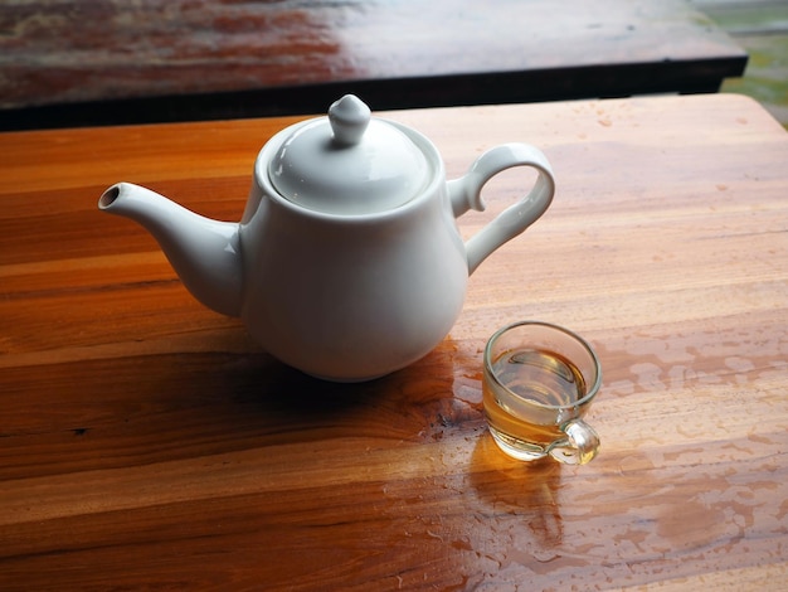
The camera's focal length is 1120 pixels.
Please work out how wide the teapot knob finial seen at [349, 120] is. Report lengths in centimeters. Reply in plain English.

It measures about 1.8 centimeters.

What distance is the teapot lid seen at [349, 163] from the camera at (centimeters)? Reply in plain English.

Roughly 53.3 centimeters from the viewpoint.

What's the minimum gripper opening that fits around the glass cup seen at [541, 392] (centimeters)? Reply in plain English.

Maybe 6.1 centimeters.

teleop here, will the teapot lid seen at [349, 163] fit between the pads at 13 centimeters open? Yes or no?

yes

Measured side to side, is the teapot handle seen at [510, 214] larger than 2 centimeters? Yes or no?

yes

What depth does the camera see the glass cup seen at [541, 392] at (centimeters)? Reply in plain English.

Looks like 59.1 centimeters.

